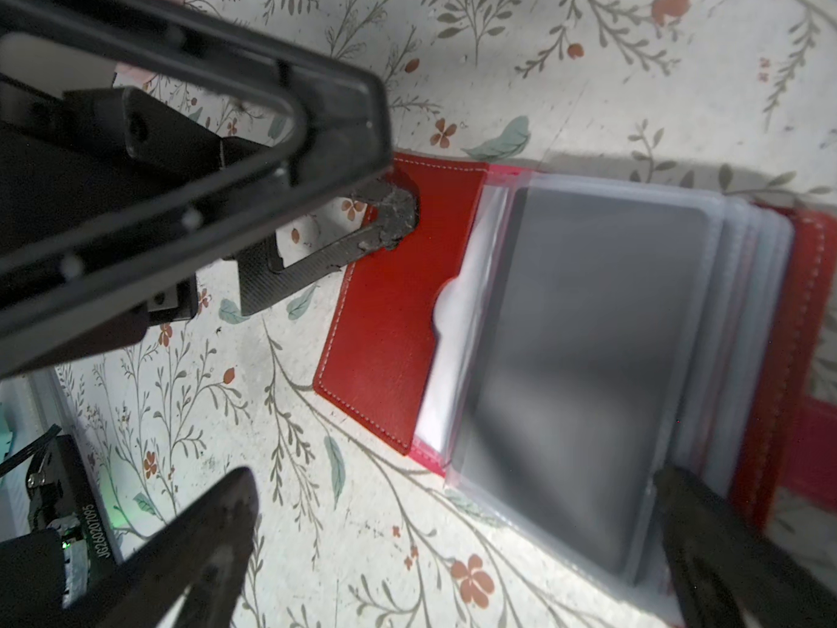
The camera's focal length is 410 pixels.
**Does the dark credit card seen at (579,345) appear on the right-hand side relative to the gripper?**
yes

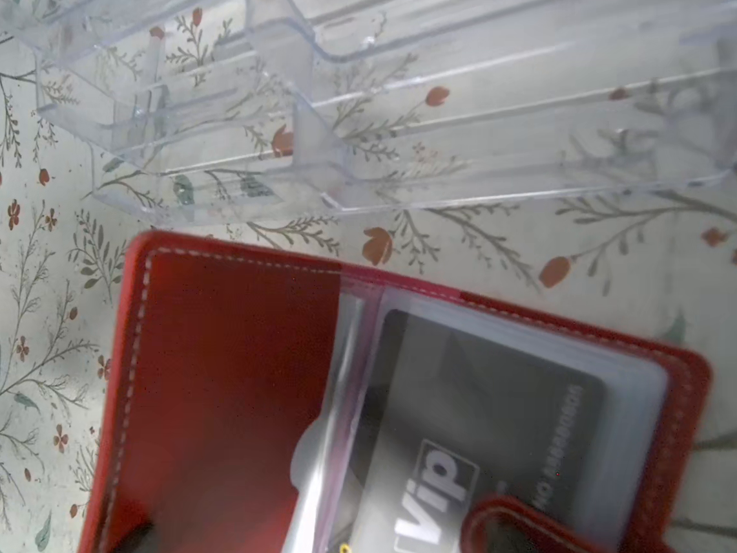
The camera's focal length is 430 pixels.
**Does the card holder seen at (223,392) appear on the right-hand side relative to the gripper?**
no

